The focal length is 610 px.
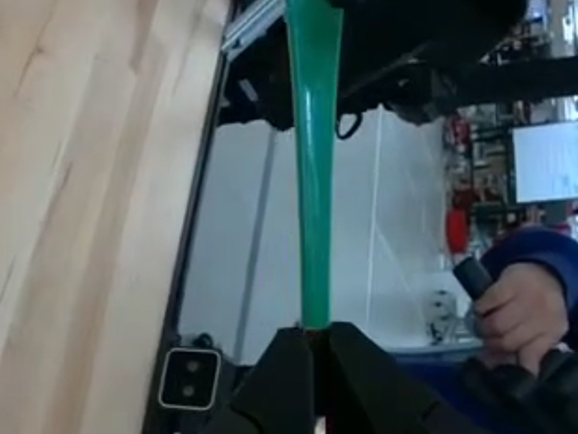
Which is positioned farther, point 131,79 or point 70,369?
point 131,79

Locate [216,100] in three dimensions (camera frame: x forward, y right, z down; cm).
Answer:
(56.7, -6.9, -10.8)

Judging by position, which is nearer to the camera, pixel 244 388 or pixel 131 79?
pixel 244 388

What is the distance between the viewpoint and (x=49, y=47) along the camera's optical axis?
14.42 inches

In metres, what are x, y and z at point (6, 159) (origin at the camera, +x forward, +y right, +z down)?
(0.327, -0.157, -0.032)

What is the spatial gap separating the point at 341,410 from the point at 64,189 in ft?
1.07

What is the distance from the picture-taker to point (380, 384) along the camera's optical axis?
8.0 centimetres

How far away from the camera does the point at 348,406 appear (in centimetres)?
7.7

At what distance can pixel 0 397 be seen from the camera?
308 mm

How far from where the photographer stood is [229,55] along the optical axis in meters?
0.59

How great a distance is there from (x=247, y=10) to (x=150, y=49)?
16.9cm

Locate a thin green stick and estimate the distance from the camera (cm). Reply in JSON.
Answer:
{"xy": [311, 128], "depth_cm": 11.1}

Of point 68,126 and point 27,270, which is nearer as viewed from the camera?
point 27,270

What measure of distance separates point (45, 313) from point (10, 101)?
0.12 metres

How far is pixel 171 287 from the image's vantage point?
46.9cm

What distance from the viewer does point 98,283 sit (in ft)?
1.28

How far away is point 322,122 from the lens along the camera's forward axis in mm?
111
